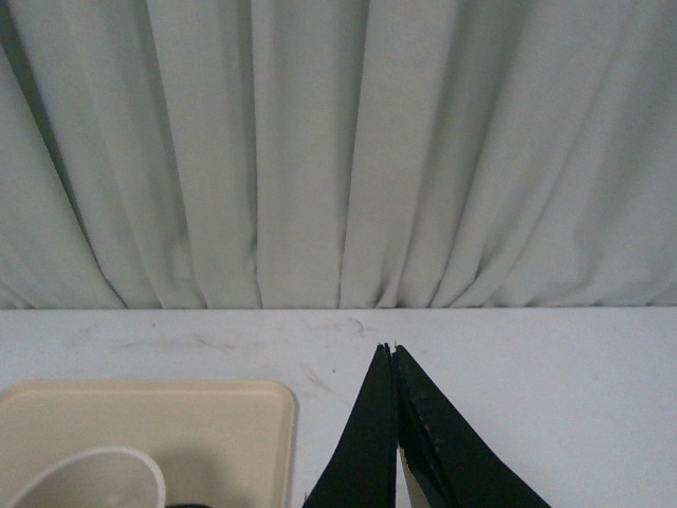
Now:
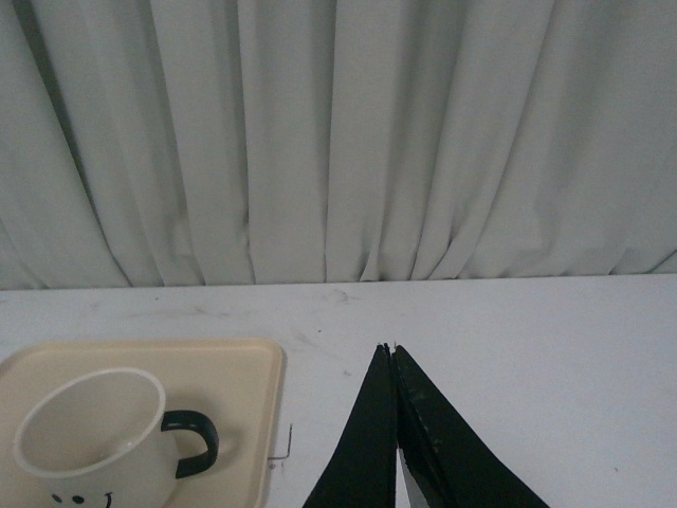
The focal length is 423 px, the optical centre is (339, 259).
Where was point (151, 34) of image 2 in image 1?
[148, 35]
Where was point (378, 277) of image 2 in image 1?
[395, 304]
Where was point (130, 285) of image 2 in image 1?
[124, 306]
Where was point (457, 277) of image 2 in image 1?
[482, 306]
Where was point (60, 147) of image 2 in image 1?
[43, 162]
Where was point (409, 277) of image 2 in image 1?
[430, 305]
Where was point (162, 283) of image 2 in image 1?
[159, 305]
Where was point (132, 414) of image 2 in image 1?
[125, 488]
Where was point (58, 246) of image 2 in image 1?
[43, 266]
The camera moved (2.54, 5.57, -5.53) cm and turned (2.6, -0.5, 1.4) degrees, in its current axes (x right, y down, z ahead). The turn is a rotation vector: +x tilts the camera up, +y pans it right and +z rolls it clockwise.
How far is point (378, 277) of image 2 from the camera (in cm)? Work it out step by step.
Same point in image 1: (395, 304)
Lens distortion: small
With the camera's turn undone = (395, 304) rotated by (-2.6, 0.5, -1.4) degrees = (400, 322)
Parallax in y = 322 - 277 = 45 px
Pixels from centre = 322 - 259 = 63 px
Depth = (focal length * move down - pixels from centre * move ahead) / parallax = (423 * 5.57 - 63 * (-5.53)) / 45 = (2356.11 - (-348.39)) / 45 = 2704.5 / 45 = 60.1 cm
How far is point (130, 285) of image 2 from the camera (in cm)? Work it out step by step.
Same point in image 1: (124, 306)
Lens distortion: small
With the camera's turn undone = (124, 306) rotated by (-2.6, 0.5, -1.4) degrees = (129, 331)
Parallax in y = 331 - 285 = 46 px
Pixels from centre = 331 - 259 = 72 px
Depth = (focal length * move down - pixels from centre * move ahead) / parallax = (423 * 5.57 - 72 * (-5.53)) / 46 = (2356.11 - (-398.16)) / 46 = 2754.27 / 46 = 59.9 cm
